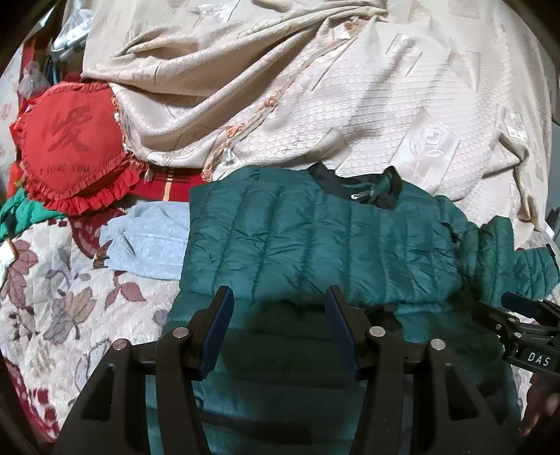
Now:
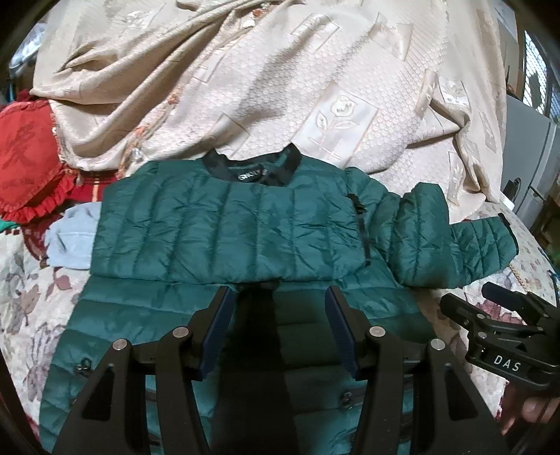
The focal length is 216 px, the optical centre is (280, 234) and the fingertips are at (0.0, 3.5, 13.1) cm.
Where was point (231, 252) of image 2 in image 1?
[363, 275]
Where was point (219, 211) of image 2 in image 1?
[346, 232]
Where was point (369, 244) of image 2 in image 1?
[461, 271]
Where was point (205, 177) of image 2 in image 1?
[324, 193]
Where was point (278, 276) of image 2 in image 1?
[401, 299]
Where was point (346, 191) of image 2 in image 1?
[441, 219]
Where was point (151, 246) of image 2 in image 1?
[273, 264]
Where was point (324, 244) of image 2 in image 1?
[430, 270]
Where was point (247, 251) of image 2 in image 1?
[378, 274]
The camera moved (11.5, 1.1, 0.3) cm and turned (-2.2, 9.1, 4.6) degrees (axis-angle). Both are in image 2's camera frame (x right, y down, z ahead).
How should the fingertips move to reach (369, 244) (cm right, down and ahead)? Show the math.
Same point in image 1: (461, 271)
Lens distortion: too large to triangulate
Estimated depth: about 27.6 cm
Right of the camera: about 12.0 cm
Down from the camera: about 1.4 cm
Offset = (right, down, depth) - fingertips = (12.0, 1.4, 27.6) - (0.0, 3.5, 13.1) = (12.0, -2.1, 14.5) cm
Between the fingers? no
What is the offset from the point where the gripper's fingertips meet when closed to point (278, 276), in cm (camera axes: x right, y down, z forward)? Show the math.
Same point in image 1: (401, 299)
Lens distortion: too large to triangulate
Estimated depth: about 24.0 cm
Right of the camera = (x - centre x) * depth / focal length = (278 - 280) * 24.0 / 216 = -0.2 cm
Down from the camera = (y - centre y) * depth / focal length = (276 - 234) * 24.0 / 216 = 4.7 cm
Offset = (right, down, depth) - fingertips = (-0.2, 4.7, 24.0) - (0.0, 3.5, 13.1) = (-0.2, 1.2, 10.9) cm
Between the fingers? no
